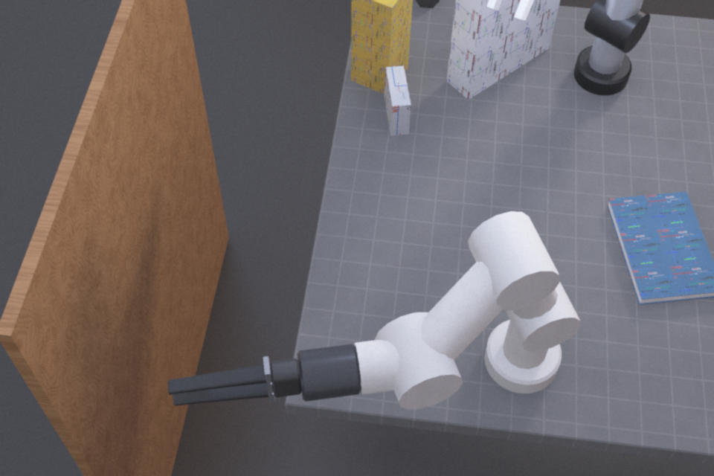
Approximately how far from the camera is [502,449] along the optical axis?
2.205 meters

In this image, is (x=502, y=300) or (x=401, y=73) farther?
(x=401, y=73)

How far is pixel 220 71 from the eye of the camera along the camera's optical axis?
286.0 centimetres

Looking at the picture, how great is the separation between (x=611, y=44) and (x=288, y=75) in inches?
57.29

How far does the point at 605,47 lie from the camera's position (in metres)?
1.561

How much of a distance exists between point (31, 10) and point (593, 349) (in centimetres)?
228.0

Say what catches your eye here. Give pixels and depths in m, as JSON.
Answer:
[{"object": "box", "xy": [397, 100], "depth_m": 1.519}]

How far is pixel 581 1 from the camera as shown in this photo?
119.60 inches

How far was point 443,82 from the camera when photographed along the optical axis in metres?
1.639

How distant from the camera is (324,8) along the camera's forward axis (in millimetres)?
3012

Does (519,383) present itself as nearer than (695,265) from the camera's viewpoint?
Yes

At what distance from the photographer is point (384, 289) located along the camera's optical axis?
4.621 feet

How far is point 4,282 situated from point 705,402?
69.68 inches

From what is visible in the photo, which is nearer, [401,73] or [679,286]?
[679,286]

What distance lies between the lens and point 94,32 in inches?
116.03

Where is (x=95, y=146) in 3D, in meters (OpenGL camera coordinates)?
(-0.389, 0.136, -1.449)

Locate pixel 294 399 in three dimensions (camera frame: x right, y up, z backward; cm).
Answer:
(-8.4, -21.7, -131.1)

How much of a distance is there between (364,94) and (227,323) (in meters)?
0.944
